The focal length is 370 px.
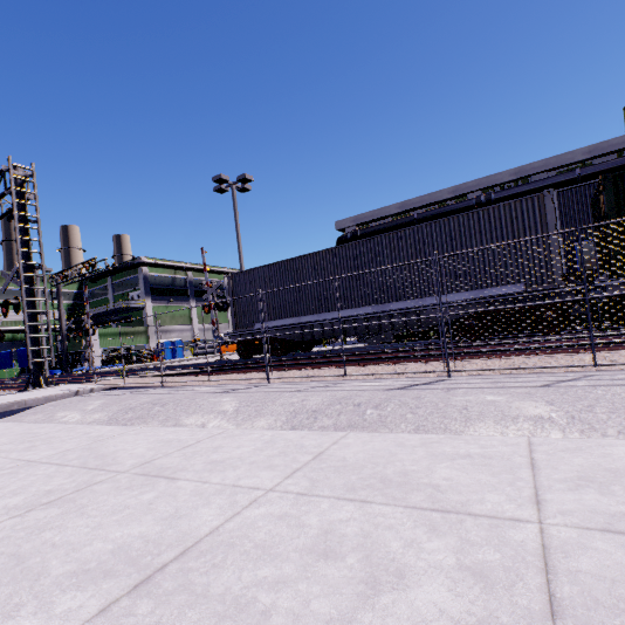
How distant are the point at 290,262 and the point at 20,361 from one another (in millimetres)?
37110

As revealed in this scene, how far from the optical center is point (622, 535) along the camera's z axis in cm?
139

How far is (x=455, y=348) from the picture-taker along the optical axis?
980 cm

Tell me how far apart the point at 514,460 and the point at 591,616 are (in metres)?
1.27

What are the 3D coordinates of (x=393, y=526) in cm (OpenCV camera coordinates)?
(36, 94, 161)

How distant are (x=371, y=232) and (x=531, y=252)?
2060 centimetres

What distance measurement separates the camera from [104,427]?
186 inches

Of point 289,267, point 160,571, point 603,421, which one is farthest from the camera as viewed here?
point 289,267

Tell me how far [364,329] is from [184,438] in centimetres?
1018

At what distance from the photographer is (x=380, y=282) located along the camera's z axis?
13.1 metres

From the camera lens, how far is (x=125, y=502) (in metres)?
2.18

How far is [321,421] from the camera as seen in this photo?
201 inches

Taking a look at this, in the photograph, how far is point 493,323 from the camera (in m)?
11.2

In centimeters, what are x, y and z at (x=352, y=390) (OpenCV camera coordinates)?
(71, 139, 658)

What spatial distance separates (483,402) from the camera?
4.55 m

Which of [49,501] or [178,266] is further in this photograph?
[178,266]

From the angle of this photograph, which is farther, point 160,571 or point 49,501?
point 49,501

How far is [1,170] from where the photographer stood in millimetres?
14736

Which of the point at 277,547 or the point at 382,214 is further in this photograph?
the point at 382,214

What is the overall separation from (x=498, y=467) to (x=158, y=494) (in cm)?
205

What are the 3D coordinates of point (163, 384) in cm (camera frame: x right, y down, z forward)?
(-446, 216, 1100)

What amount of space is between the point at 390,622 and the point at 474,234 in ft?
38.9

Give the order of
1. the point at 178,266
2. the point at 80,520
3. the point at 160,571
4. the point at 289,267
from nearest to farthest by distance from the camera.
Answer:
1. the point at 160,571
2. the point at 80,520
3. the point at 289,267
4. the point at 178,266
